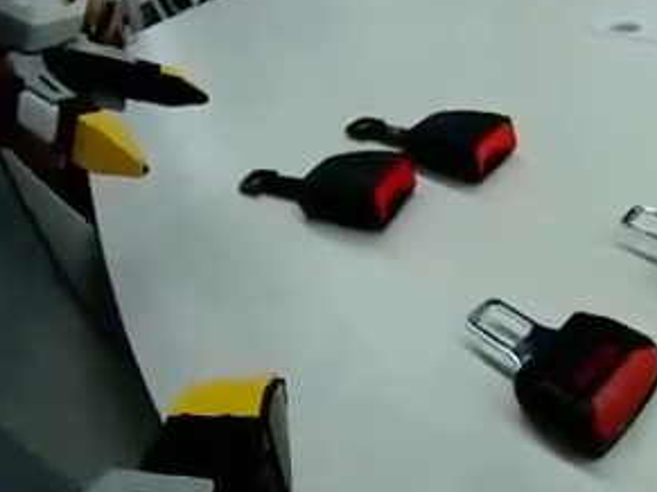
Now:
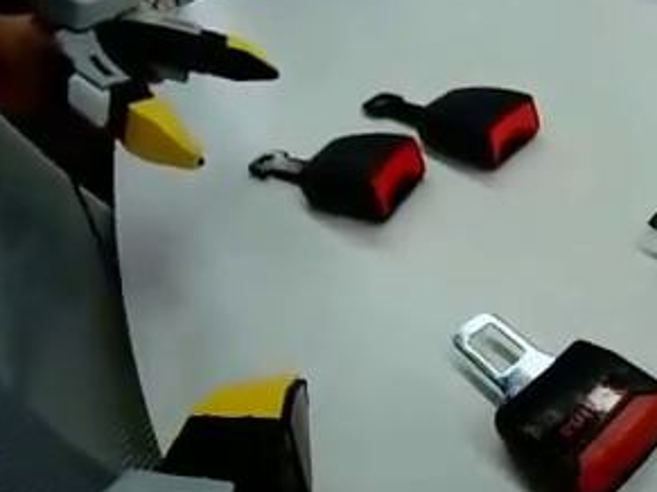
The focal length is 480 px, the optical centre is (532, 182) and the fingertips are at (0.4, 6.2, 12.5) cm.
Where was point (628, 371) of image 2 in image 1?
[625, 332]
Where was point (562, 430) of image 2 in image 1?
[577, 382]
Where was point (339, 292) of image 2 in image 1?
[345, 293]
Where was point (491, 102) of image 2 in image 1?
[473, 124]
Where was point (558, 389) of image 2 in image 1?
[566, 352]
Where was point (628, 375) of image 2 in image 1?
[625, 336]
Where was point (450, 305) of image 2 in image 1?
[454, 296]
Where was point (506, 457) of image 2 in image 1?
[521, 416]
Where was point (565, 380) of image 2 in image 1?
[570, 345]
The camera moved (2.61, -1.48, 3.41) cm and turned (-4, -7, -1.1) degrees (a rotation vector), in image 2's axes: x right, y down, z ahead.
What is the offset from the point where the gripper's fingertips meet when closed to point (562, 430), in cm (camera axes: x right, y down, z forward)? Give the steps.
Match in image 1: (577, 382)
Lens distortion: too large to triangulate
Depth by eye: about 13.5 cm
Right of the camera: about 0.9 cm
Down from the camera: about 7.8 cm
From the fingertips = (right, down, depth) - fingertips = (0.9, 7.8, 13.5) - (0.4, 6.2, 12.5) = (0.5, 1.6, 1.0) cm
Would closing now pinch that exact spot? maybe
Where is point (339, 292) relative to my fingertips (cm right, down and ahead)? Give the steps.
Match in image 1: (345, 293)
Lens distortion: large, but it mostly cancels out here
With the camera's turn undone = (345, 293) rotated by (4, 7, 1.1) degrees = (410, 252)
Shift in x = 410 - 339 = 71 px
Pixels from centre = 410 - 532 = -122 px
Depth = (focal length * move right - pixels from centre * move ahead) / shift = (480 * 2.61 - (-122) * 3.41) / 71 = (1252.8 - (-416.02)) / 71 = 1668.82 / 71 = 23.5 cm
Right of the camera: about -10.2 cm
Down from the camera: about 5.8 cm
From the fingertips = (right, down, depth) - fingertips = (-10.2, 5.8, 23.5) - (0.4, 6.2, 12.5) = (-10.6, -0.4, 11.0) cm
Would closing now pinch that exact spot? no
